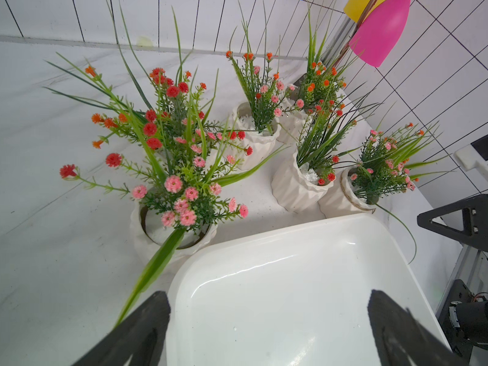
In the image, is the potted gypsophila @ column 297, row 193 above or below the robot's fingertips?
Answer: In the image, the potted gypsophila @ column 297, row 193 is above the robot's fingertips.
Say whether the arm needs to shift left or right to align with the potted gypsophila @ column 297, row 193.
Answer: That's right.
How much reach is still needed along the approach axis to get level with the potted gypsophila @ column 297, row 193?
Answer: Still 22.8 centimetres.
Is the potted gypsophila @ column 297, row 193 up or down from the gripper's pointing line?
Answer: It's down.
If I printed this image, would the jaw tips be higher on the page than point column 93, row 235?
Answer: No.
